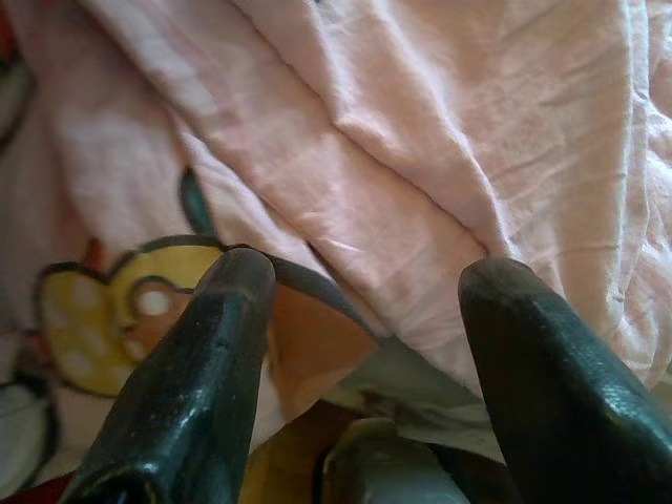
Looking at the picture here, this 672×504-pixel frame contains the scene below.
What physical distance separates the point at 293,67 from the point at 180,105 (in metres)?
0.05

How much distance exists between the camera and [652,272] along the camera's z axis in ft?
0.70

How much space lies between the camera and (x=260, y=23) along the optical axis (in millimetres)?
179

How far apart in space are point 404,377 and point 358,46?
0.559ft

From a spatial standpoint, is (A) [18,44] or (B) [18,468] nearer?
(A) [18,44]

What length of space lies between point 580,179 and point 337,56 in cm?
12.5

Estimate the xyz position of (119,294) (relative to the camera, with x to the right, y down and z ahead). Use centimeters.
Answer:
(-8.8, 1.7, 17.0)

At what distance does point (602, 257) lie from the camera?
19.5 centimetres

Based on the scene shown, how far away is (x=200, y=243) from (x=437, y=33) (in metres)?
0.15

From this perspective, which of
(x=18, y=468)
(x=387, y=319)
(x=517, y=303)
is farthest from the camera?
(x=18, y=468)

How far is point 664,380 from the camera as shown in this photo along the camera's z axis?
23.1cm

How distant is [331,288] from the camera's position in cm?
17.8

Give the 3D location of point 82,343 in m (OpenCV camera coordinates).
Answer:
(-0.116, 0.042, 0.191)

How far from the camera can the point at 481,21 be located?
200 mm

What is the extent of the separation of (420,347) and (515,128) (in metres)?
0.11

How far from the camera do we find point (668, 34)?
246mm

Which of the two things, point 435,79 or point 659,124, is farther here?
point 659,124

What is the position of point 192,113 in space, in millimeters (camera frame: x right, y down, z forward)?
(-58, -56, 171)

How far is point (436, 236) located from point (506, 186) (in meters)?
0.04

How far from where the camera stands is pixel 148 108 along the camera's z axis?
0.564 ft

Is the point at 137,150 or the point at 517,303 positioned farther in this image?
the point at 137,150

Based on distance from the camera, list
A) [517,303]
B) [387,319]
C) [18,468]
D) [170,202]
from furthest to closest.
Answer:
[18,468], [387,319], [170,202], [517,303]

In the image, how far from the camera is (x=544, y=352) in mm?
64
